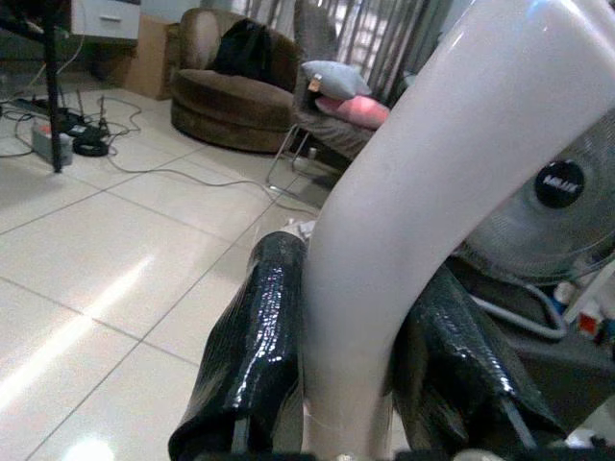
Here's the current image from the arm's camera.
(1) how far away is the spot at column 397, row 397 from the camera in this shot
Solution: 7.3 cm
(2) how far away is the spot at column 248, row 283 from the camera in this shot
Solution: 6.8 cm
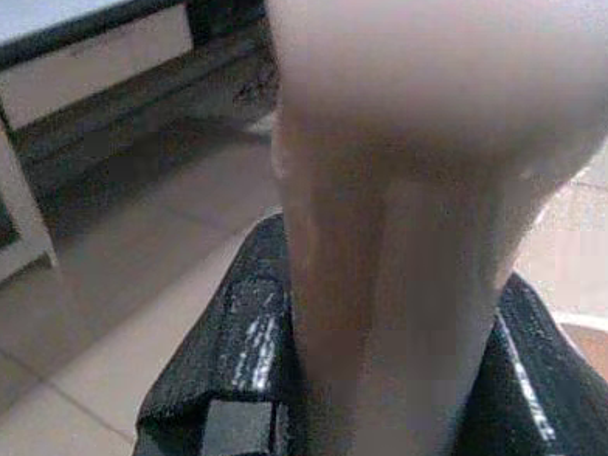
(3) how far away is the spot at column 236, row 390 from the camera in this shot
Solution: 6.2 cm
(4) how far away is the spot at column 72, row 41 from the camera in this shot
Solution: 66.3 cm
